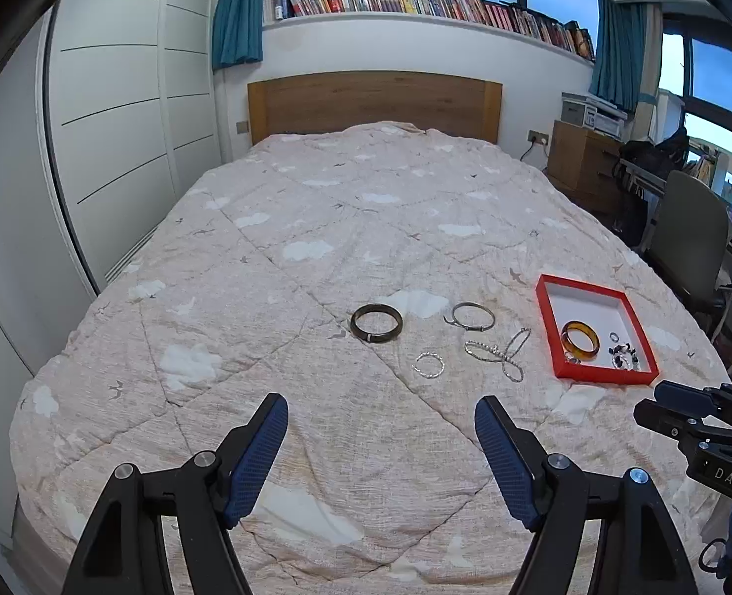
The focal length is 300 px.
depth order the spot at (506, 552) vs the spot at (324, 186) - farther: the spot at (324, 186)
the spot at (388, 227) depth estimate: 0.704m
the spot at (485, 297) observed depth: 0.489m
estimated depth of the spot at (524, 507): 0.059m
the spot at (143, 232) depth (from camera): 1.045m
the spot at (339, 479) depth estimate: 0.273m
